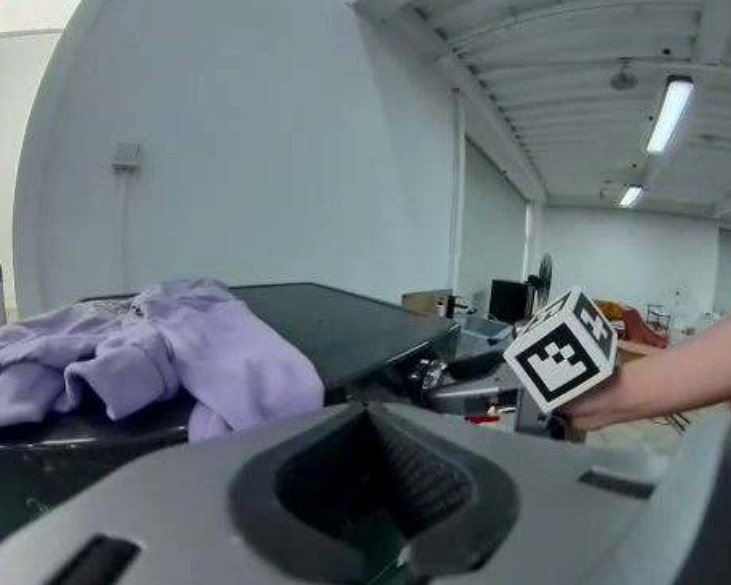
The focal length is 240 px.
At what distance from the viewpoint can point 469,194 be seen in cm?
222.6

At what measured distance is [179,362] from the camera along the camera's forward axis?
148 mm

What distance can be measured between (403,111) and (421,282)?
1.08m

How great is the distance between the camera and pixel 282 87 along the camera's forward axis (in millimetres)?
744

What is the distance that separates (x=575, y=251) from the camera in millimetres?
4053

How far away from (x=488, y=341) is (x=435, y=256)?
69.4 centimetres

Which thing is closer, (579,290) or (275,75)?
(579,290)

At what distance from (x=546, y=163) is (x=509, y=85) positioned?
2082 mm

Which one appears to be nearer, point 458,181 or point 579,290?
point 579,290

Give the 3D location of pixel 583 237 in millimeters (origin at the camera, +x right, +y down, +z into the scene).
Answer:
(4535, -1133, 3929)

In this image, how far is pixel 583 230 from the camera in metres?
3.92

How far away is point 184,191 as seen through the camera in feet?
2.06

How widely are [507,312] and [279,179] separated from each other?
248.1 cm

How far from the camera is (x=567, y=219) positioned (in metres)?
4.13

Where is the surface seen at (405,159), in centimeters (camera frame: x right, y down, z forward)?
(23.1, -77.9, 128.2)

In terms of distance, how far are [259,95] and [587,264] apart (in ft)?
19.41

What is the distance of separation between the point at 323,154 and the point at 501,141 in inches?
95.68

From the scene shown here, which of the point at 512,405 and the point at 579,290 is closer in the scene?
the point at 579,290

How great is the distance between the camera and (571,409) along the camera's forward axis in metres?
0.17

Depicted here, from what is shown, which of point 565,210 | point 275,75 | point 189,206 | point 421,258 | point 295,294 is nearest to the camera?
point 295,294

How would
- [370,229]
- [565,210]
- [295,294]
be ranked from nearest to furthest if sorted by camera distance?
[295,294], [370,229], [565,210]

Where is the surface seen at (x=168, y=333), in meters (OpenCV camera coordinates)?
(-0.176, 0.037, 0.181)

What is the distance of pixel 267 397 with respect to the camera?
15.1 centimetres
